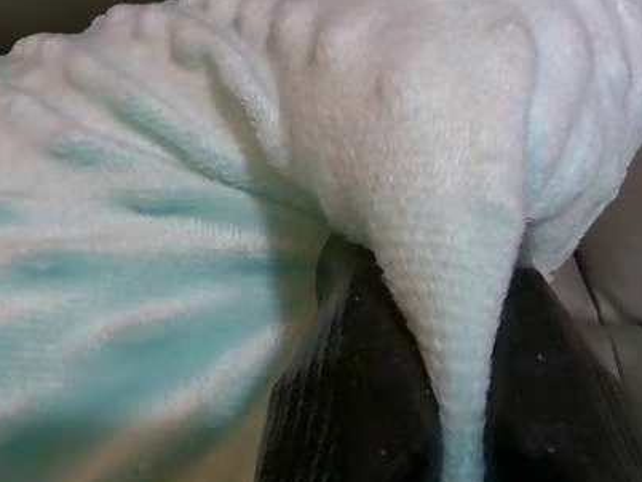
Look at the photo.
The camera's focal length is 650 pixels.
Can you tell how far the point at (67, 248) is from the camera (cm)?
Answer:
Its depth is about 10.7 cm.
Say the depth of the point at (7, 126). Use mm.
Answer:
It's 128 mm away.
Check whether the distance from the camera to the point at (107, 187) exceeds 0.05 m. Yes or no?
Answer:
Yes
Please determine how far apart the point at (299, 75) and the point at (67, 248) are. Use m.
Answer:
~0.046 m
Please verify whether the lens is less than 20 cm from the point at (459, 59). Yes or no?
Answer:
Yes
